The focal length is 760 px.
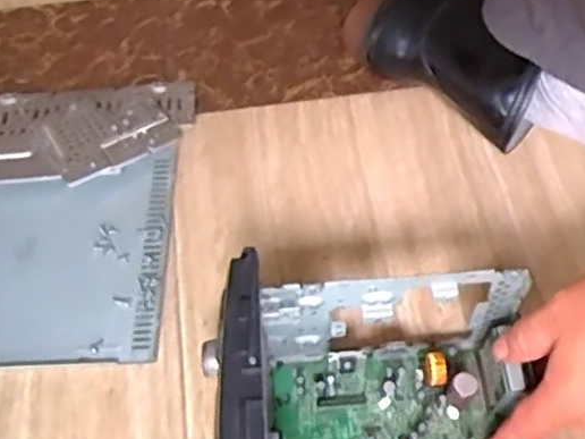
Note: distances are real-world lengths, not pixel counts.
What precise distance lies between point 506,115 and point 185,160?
25.1cm

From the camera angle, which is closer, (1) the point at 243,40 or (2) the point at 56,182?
(2) the point at 56,182

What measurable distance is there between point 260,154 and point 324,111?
66 millimetres

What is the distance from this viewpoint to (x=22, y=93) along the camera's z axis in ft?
2.131

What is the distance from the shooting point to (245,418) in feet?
1.186

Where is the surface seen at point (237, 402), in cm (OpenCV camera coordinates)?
(-2.6, 8.8, 36.7)

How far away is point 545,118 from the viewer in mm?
569

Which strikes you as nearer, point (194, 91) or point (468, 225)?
point (468, 225)

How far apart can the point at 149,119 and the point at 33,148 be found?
3.51 inches

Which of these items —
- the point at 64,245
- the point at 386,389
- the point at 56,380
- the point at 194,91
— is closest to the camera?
the point at 386,389

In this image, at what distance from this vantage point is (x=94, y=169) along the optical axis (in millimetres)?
584

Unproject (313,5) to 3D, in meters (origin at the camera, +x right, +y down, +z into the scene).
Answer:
(0.020, -0.196, 0.696)

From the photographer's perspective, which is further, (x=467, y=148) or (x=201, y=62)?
(x=201, y=62)

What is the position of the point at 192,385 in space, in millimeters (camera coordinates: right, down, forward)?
(-65, 109, 505)

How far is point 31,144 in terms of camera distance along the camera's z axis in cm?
61.1

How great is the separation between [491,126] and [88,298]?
320 millimetres

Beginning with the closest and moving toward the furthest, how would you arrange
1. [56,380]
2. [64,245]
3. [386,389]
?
[386,389], [56,380], [64,245]

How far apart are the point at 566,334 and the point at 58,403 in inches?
12.73

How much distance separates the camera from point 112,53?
67.3 centimetres

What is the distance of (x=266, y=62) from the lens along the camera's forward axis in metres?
0.659

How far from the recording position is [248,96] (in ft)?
2.100

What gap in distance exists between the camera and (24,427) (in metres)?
0.499

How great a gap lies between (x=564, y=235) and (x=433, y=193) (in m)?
0.103
